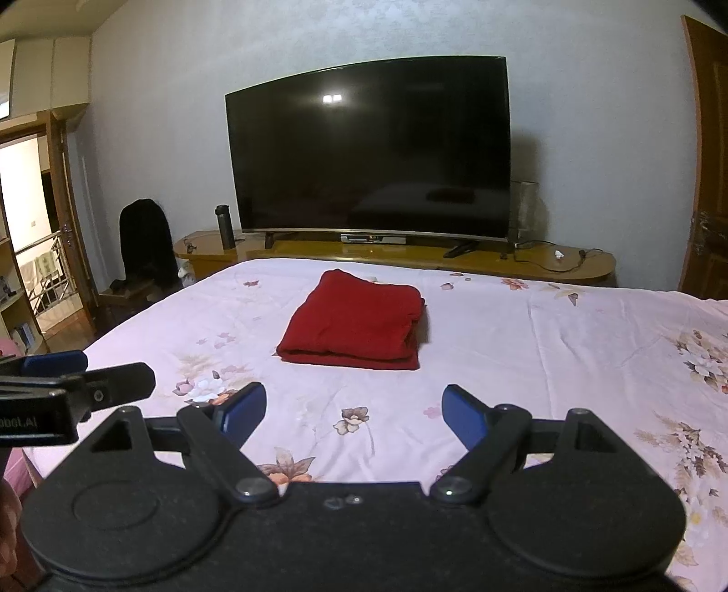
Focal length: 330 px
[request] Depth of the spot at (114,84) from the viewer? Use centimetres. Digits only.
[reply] 171.4
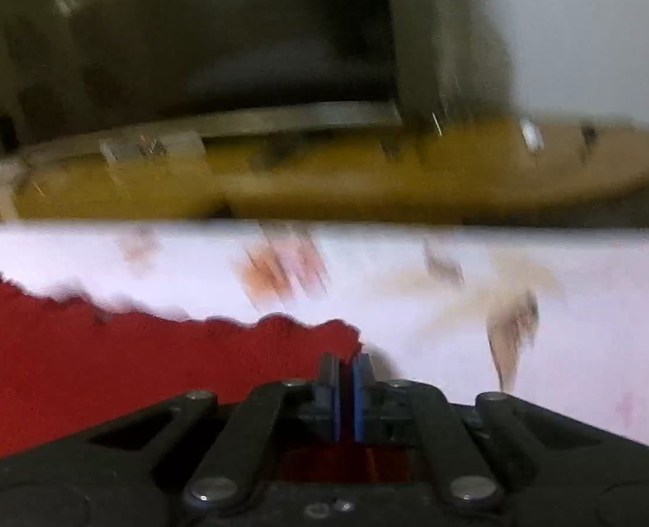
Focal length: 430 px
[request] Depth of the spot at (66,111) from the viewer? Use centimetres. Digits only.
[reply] 89.4
